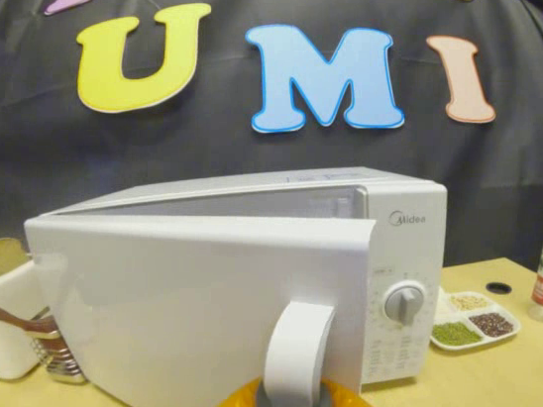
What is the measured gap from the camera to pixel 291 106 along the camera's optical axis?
67.5cm

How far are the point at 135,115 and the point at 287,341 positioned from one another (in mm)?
690

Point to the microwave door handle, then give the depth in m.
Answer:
(296,352), 0.106 m

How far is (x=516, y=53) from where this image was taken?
67.1 cm

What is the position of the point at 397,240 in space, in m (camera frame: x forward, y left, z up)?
(0.261, -0.111, -0.035)

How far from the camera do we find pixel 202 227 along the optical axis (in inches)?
5.85

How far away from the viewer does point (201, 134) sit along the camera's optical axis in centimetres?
67.2

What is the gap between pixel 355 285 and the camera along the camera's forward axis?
0.120 meters

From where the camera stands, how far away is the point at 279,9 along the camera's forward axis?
0.665 meters

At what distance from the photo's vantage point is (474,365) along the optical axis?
12.23 inches

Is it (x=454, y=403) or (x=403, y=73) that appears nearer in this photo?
(x=454, y=403)

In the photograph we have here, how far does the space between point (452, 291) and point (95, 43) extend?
1.061m

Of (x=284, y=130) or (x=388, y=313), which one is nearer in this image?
(x=388, y=313)

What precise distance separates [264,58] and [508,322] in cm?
77.4

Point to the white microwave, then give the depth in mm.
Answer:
[394, 213], 256 mm

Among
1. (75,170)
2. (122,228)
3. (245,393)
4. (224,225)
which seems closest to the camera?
(245,393)

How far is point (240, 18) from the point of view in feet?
2.177

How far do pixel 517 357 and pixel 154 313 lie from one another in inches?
18.63

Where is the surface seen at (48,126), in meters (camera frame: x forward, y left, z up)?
(0.617, 0.547, 0.234)
